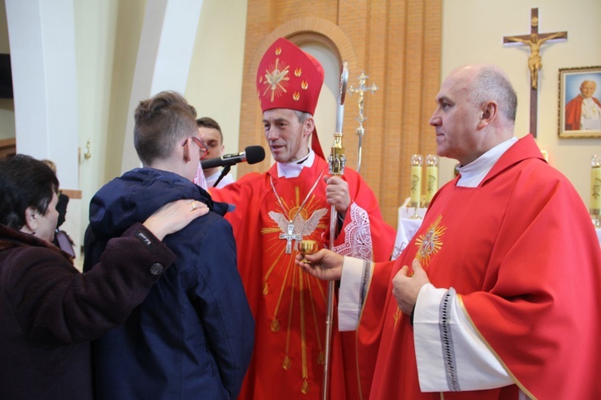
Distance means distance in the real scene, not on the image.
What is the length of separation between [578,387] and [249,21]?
882 cm

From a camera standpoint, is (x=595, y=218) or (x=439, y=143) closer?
(x=439, y=143)

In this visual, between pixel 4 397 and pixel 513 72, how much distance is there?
25.2ft

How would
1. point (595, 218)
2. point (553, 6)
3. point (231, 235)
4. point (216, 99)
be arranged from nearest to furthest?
point (231, 235), point (595, 218), point (553, 6), point (216, 99)

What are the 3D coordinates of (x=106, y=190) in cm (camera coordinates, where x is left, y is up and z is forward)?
(60, 3, 162)

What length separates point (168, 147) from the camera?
5.60ft

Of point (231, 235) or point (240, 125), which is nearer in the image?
point (231, 235)

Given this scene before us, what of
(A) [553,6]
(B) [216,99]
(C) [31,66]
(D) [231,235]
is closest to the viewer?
(D) [231,235]

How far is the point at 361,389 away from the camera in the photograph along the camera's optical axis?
2201mm

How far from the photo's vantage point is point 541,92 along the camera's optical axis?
7.51 m

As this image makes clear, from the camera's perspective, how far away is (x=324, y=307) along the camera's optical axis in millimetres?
2445

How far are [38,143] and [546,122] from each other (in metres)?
6.60

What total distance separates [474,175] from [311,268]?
74 cm

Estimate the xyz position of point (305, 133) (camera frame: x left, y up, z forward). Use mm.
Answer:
(-26, 335, 2664)

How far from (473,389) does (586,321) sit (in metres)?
0.36

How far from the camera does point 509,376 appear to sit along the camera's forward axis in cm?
141

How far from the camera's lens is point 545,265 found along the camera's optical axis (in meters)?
1.41

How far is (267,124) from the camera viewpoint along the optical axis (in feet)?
8.74

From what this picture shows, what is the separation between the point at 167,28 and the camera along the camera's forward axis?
6.16 metres

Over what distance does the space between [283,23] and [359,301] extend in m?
7.79

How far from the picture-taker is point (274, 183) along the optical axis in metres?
2.68

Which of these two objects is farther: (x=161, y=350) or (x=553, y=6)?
(x=553, y=6)

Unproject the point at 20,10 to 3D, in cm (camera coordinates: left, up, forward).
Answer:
(302, 205, 570)
